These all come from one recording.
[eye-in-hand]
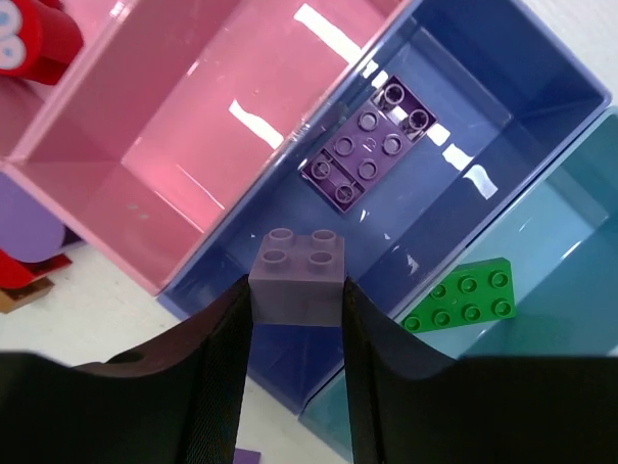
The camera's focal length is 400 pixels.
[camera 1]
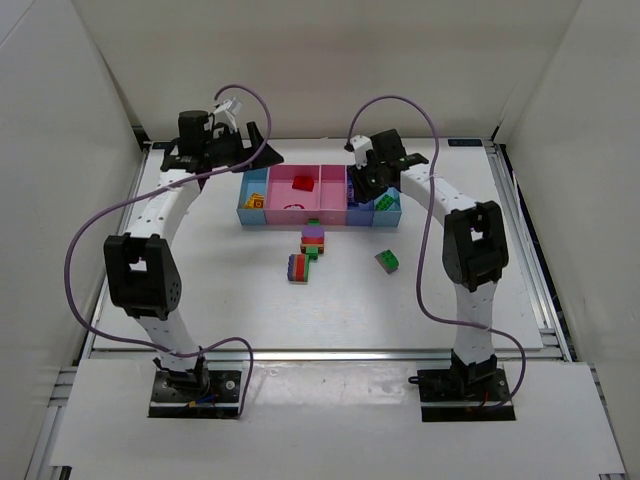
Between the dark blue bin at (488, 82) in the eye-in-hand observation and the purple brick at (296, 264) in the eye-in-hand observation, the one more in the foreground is the purple brick.
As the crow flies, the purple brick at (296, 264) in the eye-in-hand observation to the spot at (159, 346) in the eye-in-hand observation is 0.06 metres.
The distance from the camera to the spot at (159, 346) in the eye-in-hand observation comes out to 0.08 metres.
